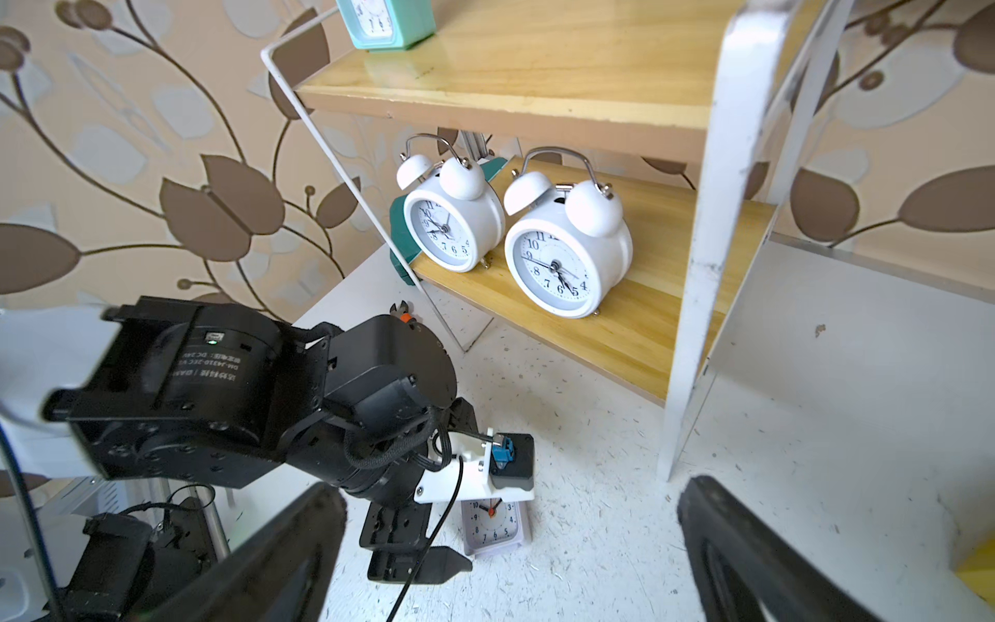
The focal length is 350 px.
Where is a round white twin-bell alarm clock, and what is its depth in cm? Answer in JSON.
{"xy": [568, 244], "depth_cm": 21.9}
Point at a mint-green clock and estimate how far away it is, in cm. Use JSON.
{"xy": [388, 24], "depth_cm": 21.6}
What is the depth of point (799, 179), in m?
0.433
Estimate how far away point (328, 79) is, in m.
0.238
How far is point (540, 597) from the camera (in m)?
0.313
